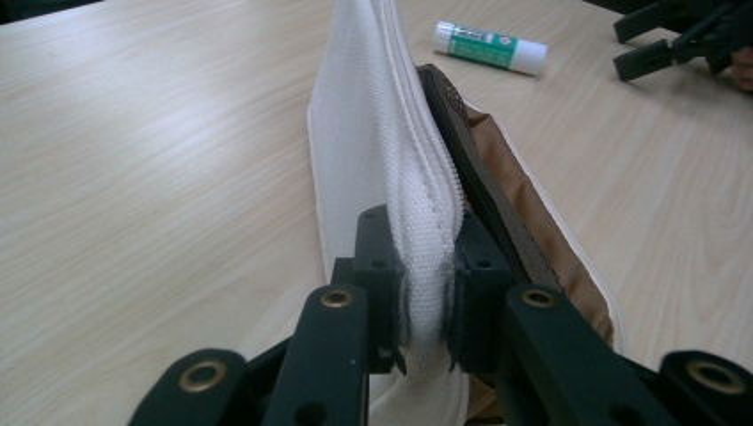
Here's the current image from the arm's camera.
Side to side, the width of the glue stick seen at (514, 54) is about 1.0 inches.
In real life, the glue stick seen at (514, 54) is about 3.8 inches long.
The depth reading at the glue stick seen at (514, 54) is 13.1 inches.
